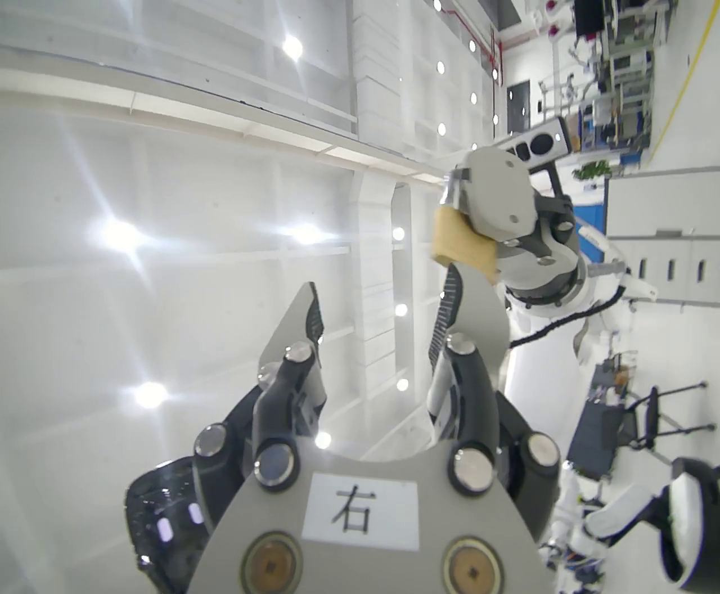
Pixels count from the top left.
Query: Given the lock seen at (x=461, y=243) and the point at (x=88, y=445), return the one farther from the camera.
Result: The point at (x=88, y=445) is the farther one.
Query: Find the depth of the point at (x=143, y=91). Use m.
Result: It's roughly 2.69 m from the lens.
Query: How much more remote from the camera is the point at (x=314, y=62) than the point at (x=156, y=156) (m)?
Result: Estimated 1.01 m.
Query: Looking at this photo, what's the depth of the point at (x=528, y=83) (m)?
Result: Depth: 6.02 m.
Query: Need depth of the point at (x=329, y=139) from the camera. Use m.
Result: Estimated at 4.03 m.
Query: The point at (x=176, y=142) closer than 2 m to the lens?
Result: No
Query: Quick check: how far is the lock seen at (x=461, y=243) from the point at (x=143, y=91) (m)?
Result: Roughly 4.12 m.
Query: Say how far the point at (x=314, y=62) is from the point at (x=329, y=139). Use m.
Result: About 1.59 m, straight-line.
